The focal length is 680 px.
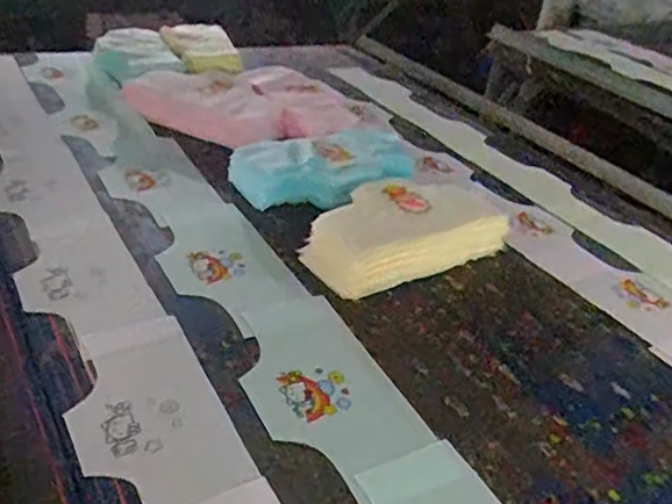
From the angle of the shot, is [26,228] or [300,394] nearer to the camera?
[300,394]

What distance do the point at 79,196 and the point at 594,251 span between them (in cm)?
84.1

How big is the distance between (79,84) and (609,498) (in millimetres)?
1217

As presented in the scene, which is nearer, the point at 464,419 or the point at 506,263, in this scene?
the point at 464,419

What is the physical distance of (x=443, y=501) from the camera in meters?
0.660

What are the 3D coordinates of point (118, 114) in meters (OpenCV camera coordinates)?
(-0.411, -0.260, 1.278)

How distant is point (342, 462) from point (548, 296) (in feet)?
1.467

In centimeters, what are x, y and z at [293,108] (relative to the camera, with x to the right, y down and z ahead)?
(-8.2, -27.8, 130.8)

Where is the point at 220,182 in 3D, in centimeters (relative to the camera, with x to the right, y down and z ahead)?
(-18.9, -11.3, 110.5)

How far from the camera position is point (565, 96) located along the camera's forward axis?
1.981 metres

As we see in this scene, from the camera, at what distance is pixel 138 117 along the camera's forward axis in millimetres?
1271

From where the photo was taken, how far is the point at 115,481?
2.067ft

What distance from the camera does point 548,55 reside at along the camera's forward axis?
2.021m

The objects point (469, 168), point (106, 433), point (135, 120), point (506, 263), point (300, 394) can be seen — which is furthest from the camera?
point (469, 168)

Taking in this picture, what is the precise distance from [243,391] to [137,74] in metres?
0.767

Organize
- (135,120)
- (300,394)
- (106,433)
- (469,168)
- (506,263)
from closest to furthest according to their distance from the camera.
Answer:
(106,433), (300,394), (506,263), (135,120), (469,168)

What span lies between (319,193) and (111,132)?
1.467ft

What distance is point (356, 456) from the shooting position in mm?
700

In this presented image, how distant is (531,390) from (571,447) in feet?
0.284

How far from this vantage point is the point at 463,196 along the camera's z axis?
1056 millimetres

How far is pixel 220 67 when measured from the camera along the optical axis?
1389 millimetres

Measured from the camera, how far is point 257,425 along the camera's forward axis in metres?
0.714

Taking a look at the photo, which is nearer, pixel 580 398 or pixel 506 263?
pixel 580 398
